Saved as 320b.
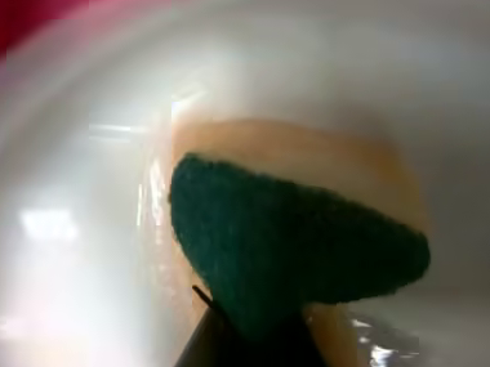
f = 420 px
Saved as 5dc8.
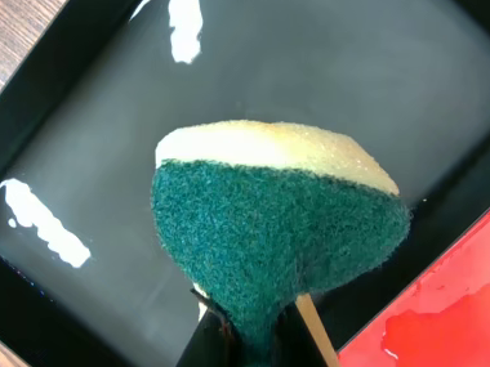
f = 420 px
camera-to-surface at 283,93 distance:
0.206 m
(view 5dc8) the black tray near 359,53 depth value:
0.199 m
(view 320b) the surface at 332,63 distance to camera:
0.095 m
